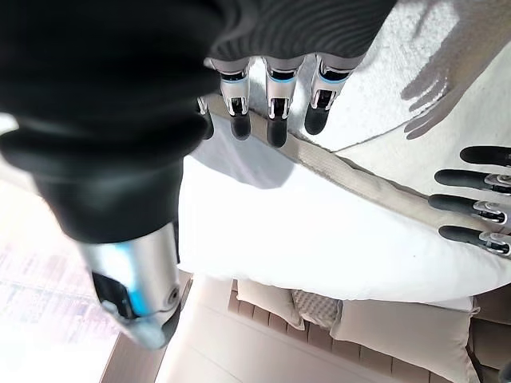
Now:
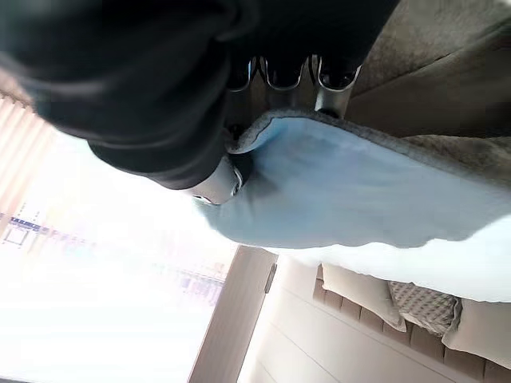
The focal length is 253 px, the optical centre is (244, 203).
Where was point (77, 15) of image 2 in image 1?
on the gripper
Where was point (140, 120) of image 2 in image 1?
on the gripper
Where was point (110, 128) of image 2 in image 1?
on the gripper
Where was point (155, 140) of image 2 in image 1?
on the gripper
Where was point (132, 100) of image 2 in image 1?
on the gripper
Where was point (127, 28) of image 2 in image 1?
on the gripper
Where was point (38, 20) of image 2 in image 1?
on the gripper
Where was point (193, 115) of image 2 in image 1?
on the gripper
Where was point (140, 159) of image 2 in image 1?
on the gripper
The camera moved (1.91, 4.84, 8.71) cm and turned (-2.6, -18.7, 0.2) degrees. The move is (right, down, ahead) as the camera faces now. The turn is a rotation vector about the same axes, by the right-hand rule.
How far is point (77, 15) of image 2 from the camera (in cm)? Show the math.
Same point in image 1: it moves with the camera, so can't triangulate
Depth by eye ≈ 4.1 cm
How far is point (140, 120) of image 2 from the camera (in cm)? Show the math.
Same point in image 1: it moves with the camera, so can't triangulate
Depth by eye ≈ 5.6 cm
